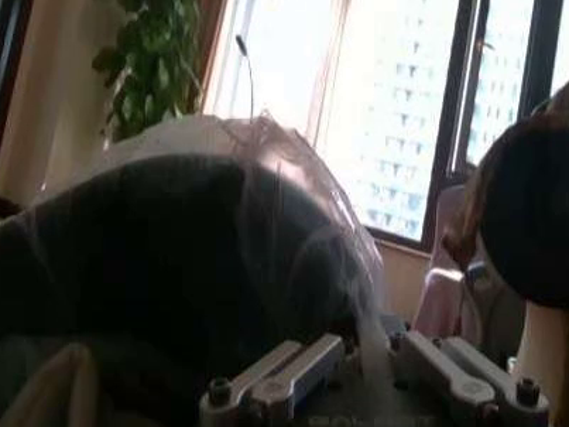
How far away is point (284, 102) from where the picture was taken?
12.012 ft

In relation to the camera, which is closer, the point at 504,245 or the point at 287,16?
the point at 504,245

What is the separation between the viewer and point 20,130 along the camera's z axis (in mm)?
3418

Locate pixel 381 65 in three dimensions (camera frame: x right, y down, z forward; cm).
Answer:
(77.9, -88.2, 355.6)

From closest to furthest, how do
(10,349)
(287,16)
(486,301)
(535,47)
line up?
(10,349) < (486,301) < (535,47) < (287,16)

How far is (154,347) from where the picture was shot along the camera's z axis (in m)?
0.234

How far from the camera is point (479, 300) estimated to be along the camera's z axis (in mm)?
2237

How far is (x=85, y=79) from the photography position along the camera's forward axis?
3.444 meters

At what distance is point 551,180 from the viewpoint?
24.53 inches

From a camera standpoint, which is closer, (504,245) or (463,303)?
(504,245)

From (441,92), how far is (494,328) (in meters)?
1.641

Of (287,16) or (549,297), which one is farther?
(287,16)

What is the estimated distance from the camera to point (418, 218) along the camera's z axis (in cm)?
338.0

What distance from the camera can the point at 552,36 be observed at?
3080mm

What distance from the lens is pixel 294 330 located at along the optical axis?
0.726 feet

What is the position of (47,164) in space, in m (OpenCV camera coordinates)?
(-1.603, -0.256, 3.301)

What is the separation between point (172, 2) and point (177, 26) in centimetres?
13.3

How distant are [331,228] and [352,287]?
0.079 feet

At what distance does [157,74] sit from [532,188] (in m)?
3.000

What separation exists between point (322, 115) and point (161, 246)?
3369mm

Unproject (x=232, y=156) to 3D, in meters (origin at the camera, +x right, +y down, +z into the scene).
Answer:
(-0.025, -0.021, 0.229)

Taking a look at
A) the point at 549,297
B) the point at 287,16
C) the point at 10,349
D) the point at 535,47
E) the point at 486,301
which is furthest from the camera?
the point at 287,16

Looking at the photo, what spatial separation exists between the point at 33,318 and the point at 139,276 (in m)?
0.047
